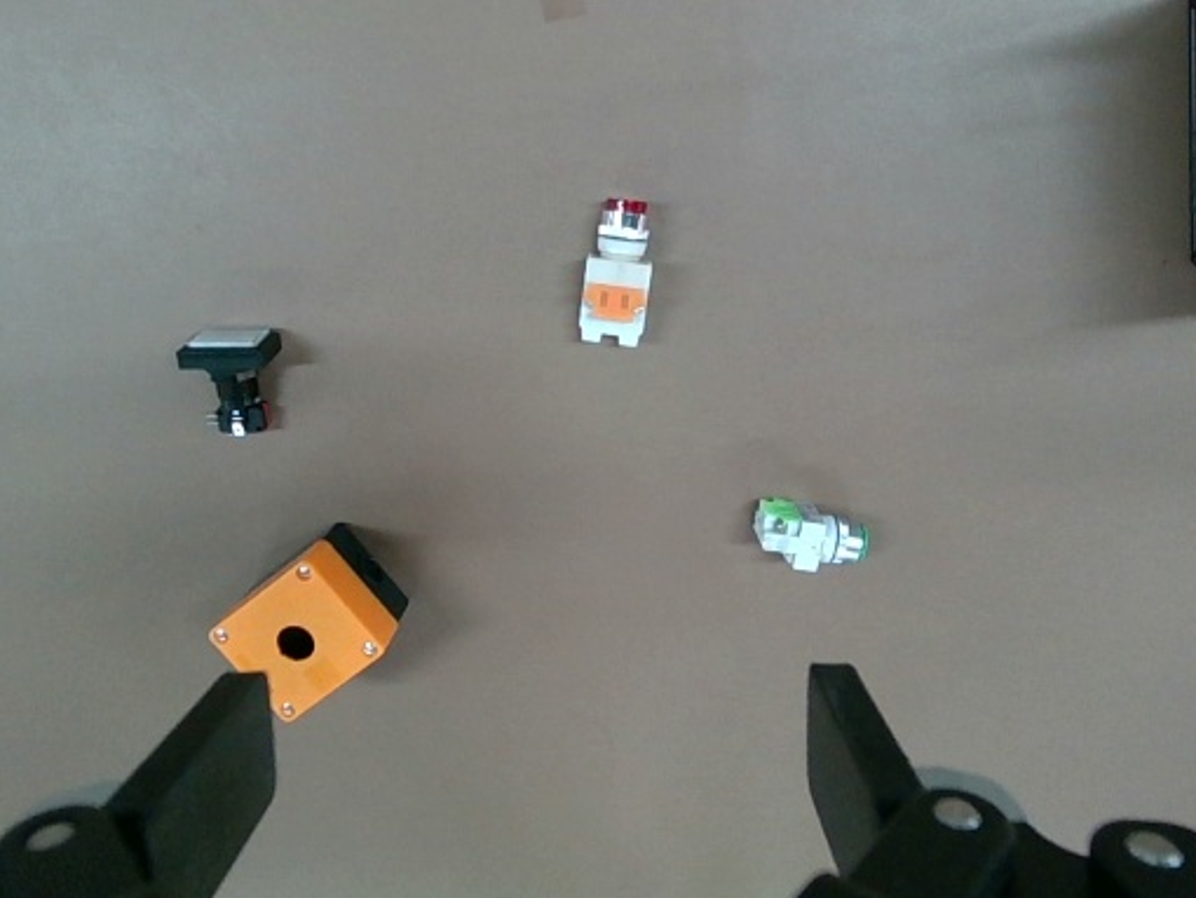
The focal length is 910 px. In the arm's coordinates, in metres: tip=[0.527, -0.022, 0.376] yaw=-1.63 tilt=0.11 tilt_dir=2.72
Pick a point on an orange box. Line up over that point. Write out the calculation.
Orange box: pixel (322, 617)
Going straight down, the gripper lands at: (609, 334)
Gap right in the picture ≈ -0.164 m
Gap up in the picture ≈ -0.153 m
Picture right, in the arm's axes = (cos(yaw), sin(yaw)) = (cos(-1.63), sin(-1.63)) = (-0.059, -0.998)
Picture up, in the arm's axes = (-sin(yaw), cos(yaw)) = (0.998, -0.059)
Move = gap right × picture right + gap up × picture up = -0.164 × (-0.059, -0.998) + (-0.153) × (0.998, -0.059) = (-0.143, 0.173) m
Target = tip + move = (0.527, -0.022) + (-0.143, 0.173) = (0.384, 0.151) m
Length of the move = √((-0.143)² + 0.173²) = 0.224 m
Lined up before the move (within 0.02 m)? 0.224 ≥ 0.02, so no
